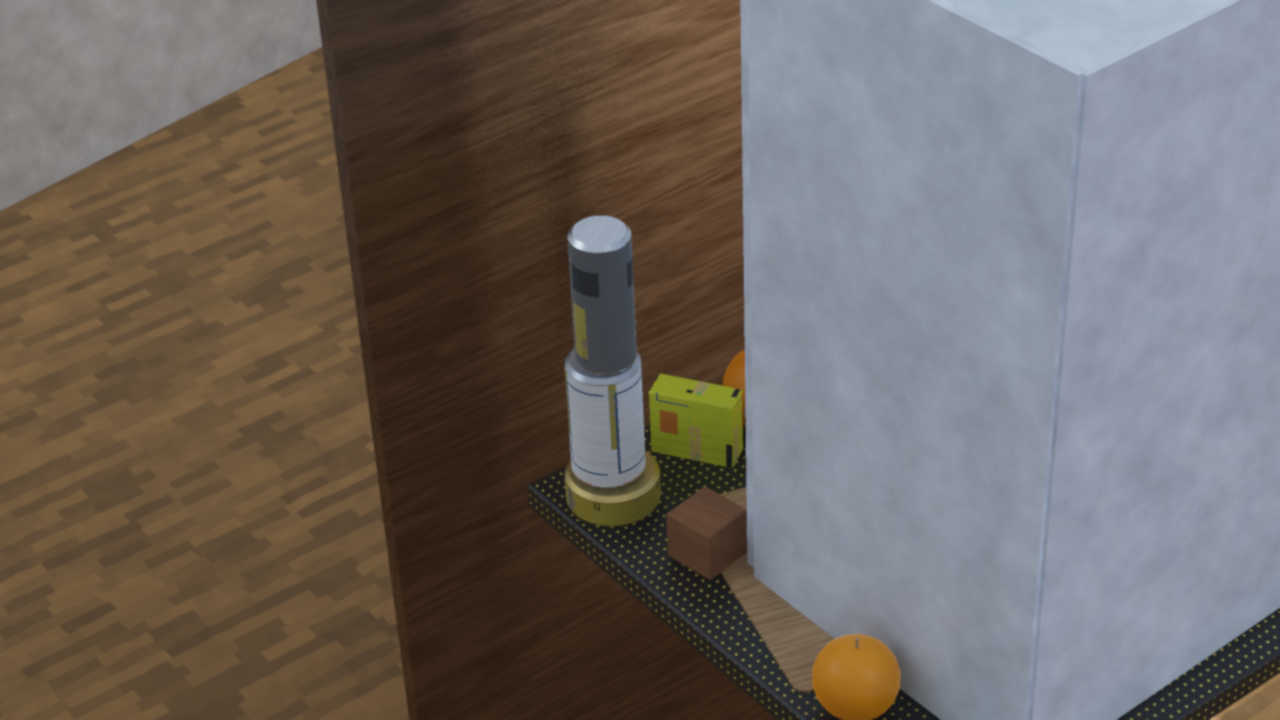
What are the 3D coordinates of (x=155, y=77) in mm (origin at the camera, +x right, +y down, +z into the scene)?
(-883, -515, 4435)

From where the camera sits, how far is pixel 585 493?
2155 millimetres

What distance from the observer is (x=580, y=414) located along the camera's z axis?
83.15 inches

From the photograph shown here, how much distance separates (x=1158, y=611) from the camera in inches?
75.39

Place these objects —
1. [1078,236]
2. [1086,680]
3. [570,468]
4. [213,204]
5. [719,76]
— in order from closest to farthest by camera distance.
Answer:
[1078,236] < [1086,680] < [570,468] < [719,76] < [213,204]

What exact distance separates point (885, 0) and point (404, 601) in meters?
1.12

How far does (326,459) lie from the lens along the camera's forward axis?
369.2 centimetres

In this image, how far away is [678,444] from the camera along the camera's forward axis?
223.5 cm

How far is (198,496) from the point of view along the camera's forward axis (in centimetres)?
363.2

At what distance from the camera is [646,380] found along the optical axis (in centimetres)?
263.9

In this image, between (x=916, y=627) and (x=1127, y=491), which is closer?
(x=1127, y=491)

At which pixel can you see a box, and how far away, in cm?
(696, 420), 221.0 cm

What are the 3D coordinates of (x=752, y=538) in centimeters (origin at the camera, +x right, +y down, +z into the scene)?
(9.7, 15.3, 209.2)

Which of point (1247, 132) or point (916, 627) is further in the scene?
point (916, 627)

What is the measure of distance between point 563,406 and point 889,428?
775 mm

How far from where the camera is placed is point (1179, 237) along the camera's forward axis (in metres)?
1.68

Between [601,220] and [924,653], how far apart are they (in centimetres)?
44.7

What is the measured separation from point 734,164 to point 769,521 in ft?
2.04
